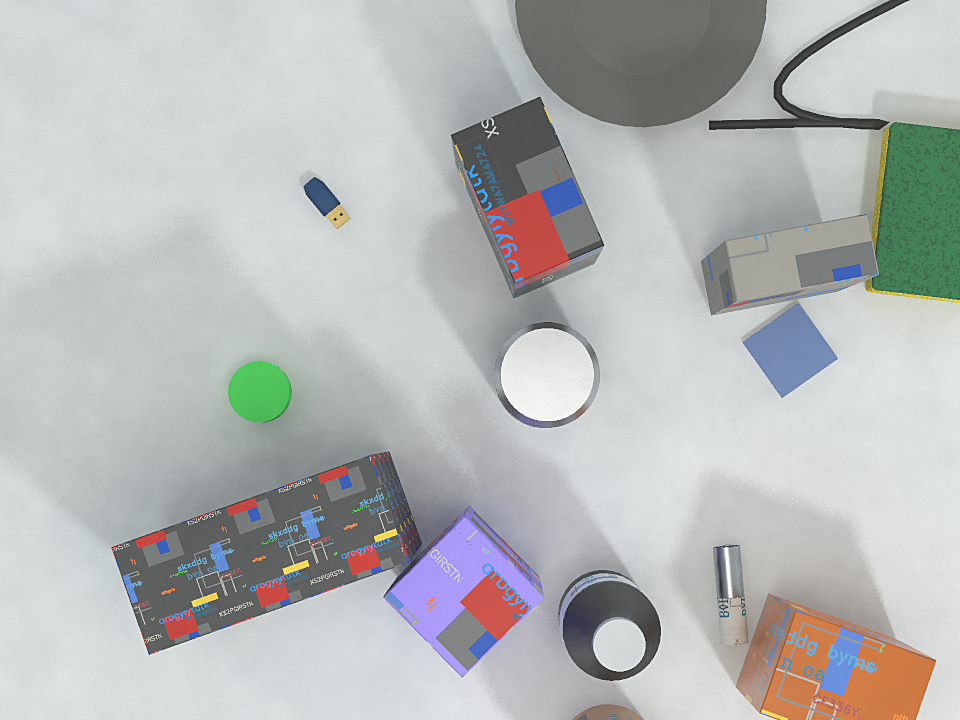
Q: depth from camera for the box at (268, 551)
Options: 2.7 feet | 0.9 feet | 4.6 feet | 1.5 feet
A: 4.6 feet
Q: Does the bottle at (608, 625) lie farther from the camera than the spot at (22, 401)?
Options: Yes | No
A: No
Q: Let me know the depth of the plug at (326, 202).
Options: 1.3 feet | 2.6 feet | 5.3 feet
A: 5.3 feet
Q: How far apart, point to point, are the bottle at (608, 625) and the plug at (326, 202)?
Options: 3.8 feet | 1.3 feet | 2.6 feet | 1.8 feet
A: 1.3 feet
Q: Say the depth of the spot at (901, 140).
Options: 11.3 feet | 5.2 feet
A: 5.2 feet
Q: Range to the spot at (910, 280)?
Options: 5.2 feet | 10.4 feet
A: 5.2 feet
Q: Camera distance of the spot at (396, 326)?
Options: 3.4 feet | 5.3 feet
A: 5.3 feet
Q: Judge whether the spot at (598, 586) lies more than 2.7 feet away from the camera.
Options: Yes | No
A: Yes
